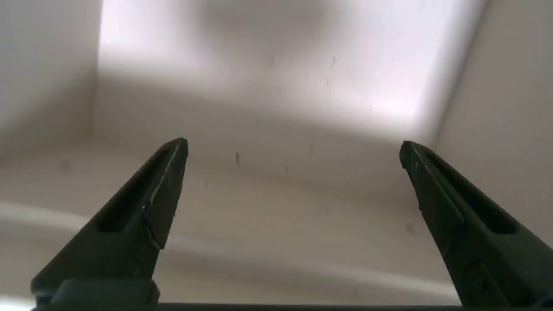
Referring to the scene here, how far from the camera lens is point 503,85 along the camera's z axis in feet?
0.638

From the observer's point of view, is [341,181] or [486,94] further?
[341,181]

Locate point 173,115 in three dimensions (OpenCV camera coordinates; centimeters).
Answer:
(-9.3, -3.6, 25.6)

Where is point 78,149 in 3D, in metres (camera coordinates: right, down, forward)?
(-0.172, -0.005, 0.244)

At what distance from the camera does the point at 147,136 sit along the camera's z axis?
263 millimetres

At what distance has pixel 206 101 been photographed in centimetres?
25.0

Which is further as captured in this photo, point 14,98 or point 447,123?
point 447,123

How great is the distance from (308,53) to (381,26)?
2.46 inches

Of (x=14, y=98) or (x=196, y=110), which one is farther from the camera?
(x=196, y=110)

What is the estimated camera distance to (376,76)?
0.239 m

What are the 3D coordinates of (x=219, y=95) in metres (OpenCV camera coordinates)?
(-0.049, -0.052, 0.248)

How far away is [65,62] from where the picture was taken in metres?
0.206

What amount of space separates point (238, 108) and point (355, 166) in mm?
123

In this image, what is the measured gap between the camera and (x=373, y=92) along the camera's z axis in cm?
24.3

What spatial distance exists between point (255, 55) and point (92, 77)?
0.144 metres

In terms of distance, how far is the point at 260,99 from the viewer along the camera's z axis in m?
0.248

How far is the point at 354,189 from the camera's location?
0.276 meters

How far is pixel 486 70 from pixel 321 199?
16.7 cm

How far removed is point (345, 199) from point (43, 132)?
0.255 m

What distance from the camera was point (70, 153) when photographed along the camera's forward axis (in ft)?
0.772

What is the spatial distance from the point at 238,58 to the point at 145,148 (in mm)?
122
